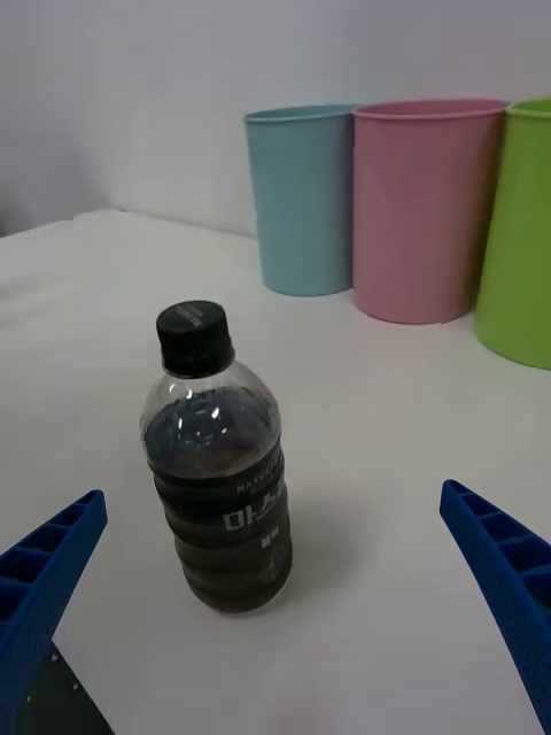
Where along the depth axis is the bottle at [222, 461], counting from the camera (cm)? 20.0 centimetres
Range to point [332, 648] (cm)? 25.0 centimetres
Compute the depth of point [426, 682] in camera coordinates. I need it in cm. 23.2 centimetres
